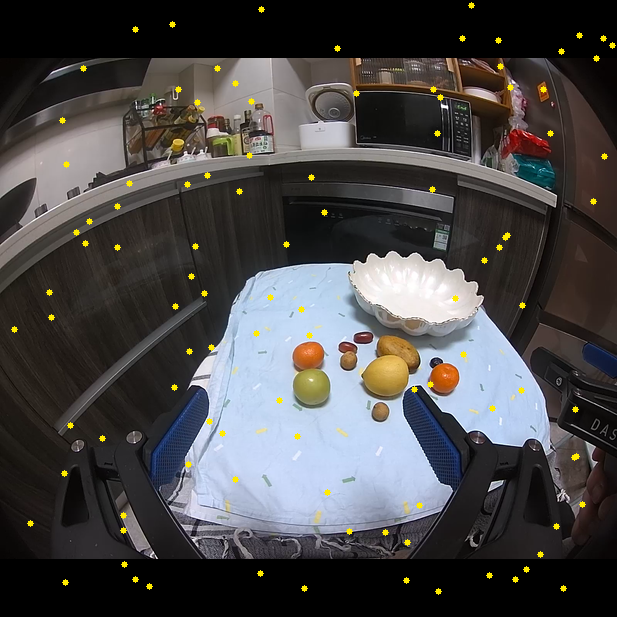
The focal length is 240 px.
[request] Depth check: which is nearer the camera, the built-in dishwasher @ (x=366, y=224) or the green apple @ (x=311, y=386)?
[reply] green apple
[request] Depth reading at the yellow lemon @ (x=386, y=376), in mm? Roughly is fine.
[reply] 280
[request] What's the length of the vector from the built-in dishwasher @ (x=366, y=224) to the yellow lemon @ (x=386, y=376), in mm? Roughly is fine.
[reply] 578
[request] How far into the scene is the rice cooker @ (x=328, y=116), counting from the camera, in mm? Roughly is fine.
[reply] 861
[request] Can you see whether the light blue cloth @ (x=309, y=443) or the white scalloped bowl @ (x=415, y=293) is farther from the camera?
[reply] white scalloped bowl
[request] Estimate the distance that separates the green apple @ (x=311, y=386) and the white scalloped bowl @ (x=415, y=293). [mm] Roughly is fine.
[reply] 360
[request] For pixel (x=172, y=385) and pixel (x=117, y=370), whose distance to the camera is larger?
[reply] pixel (x=172, y=385)
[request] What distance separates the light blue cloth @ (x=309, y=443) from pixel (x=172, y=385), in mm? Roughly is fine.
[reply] 541
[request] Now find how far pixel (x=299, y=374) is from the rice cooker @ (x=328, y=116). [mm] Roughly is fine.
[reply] 1237
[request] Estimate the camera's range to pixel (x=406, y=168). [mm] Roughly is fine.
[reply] 538
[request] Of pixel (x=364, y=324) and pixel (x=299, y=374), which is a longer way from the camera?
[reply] pixel (x=364, y=324)
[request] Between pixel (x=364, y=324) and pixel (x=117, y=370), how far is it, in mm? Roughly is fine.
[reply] 580
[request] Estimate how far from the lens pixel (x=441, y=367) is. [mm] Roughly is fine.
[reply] 293
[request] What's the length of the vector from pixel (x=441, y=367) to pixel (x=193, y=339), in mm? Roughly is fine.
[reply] 646
